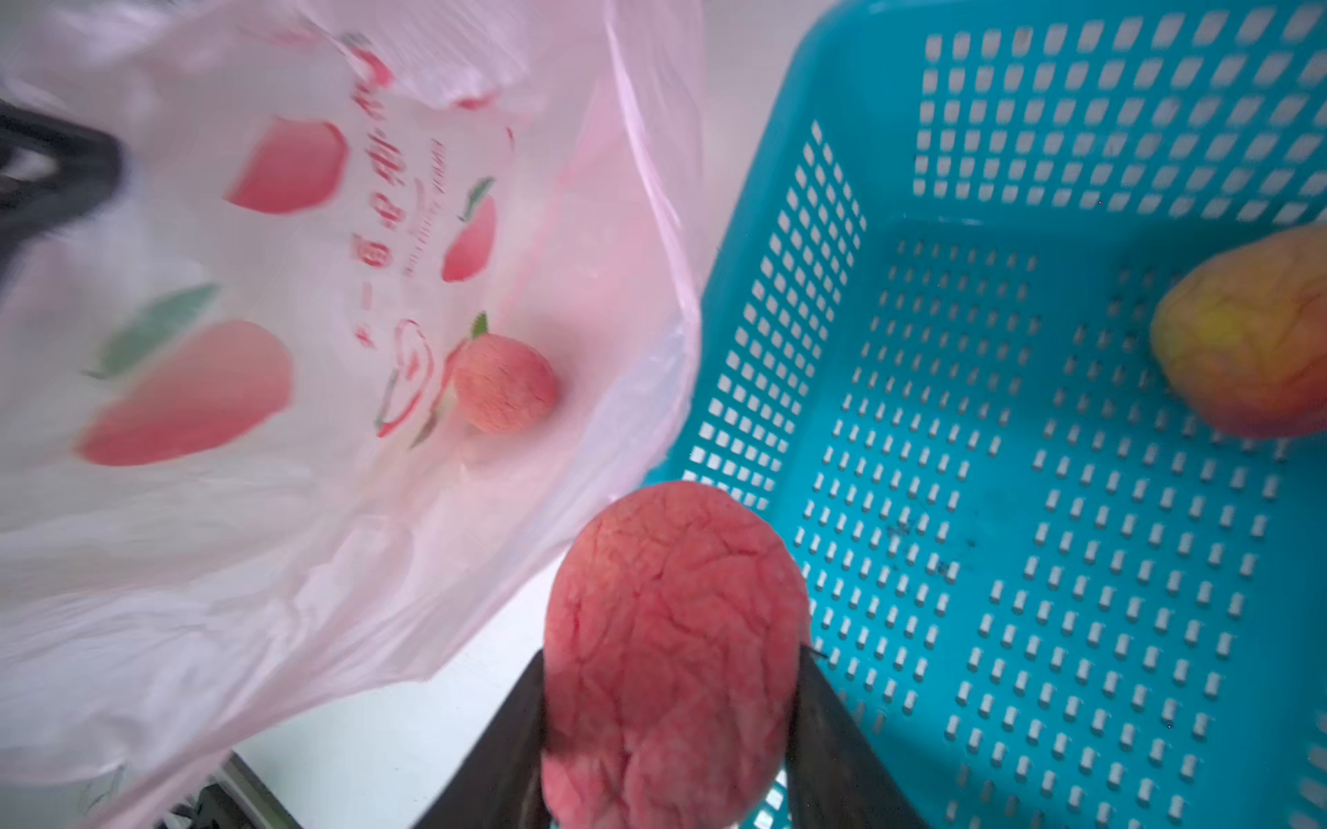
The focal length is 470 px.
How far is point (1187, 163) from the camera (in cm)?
18.9
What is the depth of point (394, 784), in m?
0.354
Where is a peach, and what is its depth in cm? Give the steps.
Location: (679, 614)
Endpoints: (544, 654), (798, 658)
Apparent size = √((798 − 544)² + (658 − 654)²) = 254 px
Real size ≈ 4.2 cm
Depth = focal length × real size / apparent size = 470 × 4.2 / 254 = 7.8 cm
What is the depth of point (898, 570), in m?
0.235
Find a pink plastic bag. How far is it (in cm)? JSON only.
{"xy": [394, 168], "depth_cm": 20.4}
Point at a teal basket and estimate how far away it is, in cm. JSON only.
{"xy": [1061, 559], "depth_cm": 20.7}
